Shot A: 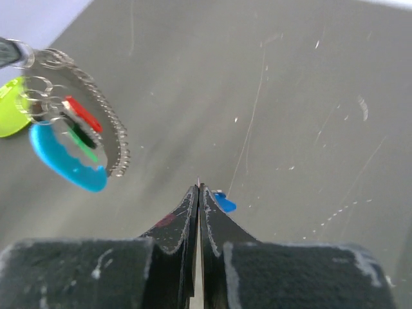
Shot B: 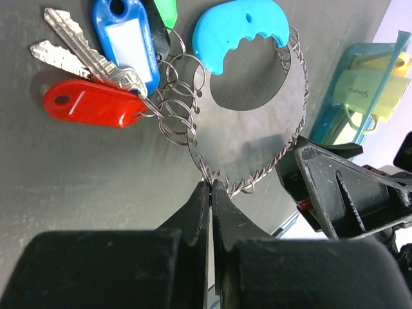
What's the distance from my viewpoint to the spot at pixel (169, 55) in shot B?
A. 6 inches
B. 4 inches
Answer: A
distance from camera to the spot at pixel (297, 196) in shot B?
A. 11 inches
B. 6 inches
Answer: A
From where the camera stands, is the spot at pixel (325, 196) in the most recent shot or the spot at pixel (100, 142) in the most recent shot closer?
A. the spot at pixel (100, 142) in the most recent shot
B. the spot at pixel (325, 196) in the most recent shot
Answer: A
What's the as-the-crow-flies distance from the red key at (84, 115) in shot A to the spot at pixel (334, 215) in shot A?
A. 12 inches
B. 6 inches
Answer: A
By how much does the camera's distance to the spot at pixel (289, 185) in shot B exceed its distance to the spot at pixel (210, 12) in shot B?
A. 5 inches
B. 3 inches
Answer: A
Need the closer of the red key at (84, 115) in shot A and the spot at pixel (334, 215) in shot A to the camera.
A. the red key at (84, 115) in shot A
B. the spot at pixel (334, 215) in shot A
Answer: A
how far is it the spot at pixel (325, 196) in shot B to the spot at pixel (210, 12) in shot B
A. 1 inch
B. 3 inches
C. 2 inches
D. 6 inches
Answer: D
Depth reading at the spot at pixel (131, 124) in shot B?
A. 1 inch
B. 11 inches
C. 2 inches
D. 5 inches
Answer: D
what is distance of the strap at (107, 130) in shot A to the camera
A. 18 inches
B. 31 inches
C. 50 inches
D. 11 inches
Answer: D
